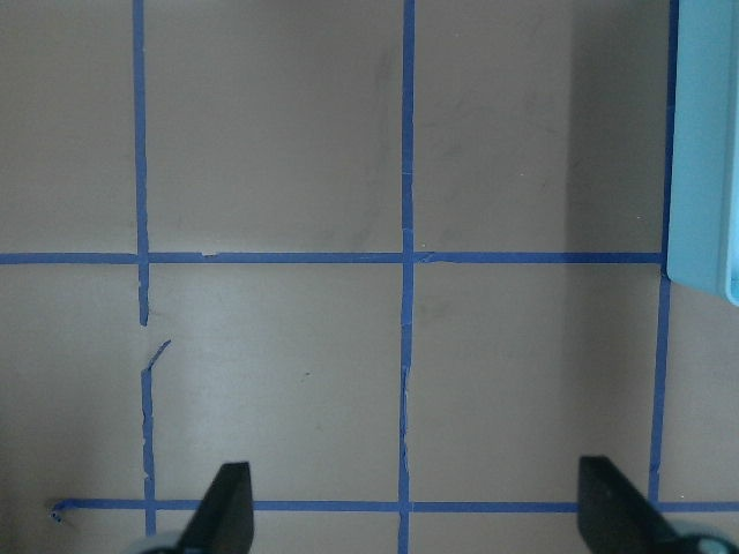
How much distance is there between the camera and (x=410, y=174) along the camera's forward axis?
491 millimetres

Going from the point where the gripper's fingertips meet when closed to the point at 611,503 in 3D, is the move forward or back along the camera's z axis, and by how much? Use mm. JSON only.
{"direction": "back", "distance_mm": 35}

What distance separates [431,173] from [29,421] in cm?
45.3

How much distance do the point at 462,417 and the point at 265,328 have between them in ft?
0.68

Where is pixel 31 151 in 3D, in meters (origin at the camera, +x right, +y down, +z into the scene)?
(-0.319, -0.113, 0.492)

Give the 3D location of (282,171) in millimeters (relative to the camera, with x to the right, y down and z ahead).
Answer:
(-87, -94, 492)

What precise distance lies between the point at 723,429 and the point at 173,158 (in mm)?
580

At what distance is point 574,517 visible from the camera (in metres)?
0.52

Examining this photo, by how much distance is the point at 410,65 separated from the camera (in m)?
0.48

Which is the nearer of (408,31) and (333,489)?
(408,31)

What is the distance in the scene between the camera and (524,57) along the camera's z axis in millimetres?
482

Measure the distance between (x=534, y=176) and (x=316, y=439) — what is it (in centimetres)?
32.1

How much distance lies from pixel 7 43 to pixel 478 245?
47.0 cm

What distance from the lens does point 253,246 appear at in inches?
19.60

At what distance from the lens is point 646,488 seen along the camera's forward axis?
0.52 metres

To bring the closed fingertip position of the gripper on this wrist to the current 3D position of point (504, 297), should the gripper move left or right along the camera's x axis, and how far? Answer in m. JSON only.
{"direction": "right", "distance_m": 0.109}

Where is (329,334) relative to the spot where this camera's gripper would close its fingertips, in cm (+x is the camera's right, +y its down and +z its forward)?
(-5.5, -0.3, 34.5)

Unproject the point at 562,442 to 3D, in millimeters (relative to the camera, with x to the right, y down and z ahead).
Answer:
(179, 162, 511)

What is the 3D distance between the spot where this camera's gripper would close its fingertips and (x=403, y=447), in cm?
36.9

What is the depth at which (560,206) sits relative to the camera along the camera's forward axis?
0.49 m

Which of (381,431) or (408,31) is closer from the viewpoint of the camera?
(408,31)

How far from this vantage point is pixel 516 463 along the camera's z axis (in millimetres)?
513

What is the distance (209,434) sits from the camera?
51.3 centimetres

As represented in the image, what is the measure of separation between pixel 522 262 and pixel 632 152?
14.1 cm
